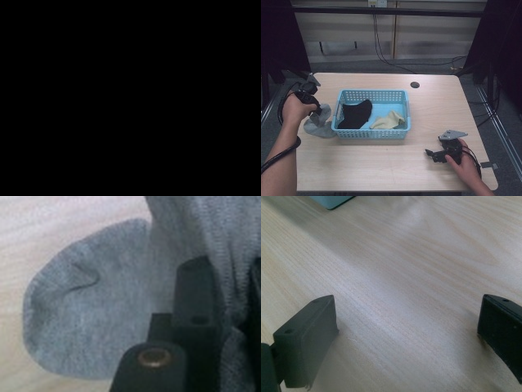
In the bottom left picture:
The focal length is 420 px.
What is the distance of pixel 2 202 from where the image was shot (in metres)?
0.209

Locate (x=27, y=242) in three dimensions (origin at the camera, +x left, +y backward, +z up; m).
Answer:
(0.049, -0.210, 0.025)

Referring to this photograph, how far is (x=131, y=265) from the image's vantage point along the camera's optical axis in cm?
19.7

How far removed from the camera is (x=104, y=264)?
0.638 feet

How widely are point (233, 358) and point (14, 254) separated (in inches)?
5.70

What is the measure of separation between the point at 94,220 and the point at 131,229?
24 millimetres

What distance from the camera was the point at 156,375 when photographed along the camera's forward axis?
0.068 metres

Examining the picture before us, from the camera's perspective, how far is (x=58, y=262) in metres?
0.182

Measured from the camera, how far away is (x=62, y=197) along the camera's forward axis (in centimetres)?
20.6

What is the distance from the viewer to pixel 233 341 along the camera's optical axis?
0.097 meters

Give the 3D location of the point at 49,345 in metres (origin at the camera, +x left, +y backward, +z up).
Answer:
(0.036, -0.196, -0.022)

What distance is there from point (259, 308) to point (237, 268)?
23 millimetres

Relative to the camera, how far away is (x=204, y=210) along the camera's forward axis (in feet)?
0.337

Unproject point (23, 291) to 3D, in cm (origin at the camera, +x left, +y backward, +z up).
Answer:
(5.1, -21.3, 0.2)

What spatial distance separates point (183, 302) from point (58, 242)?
5.27 inches

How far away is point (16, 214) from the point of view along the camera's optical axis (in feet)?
0.686

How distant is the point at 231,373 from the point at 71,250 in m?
0.107
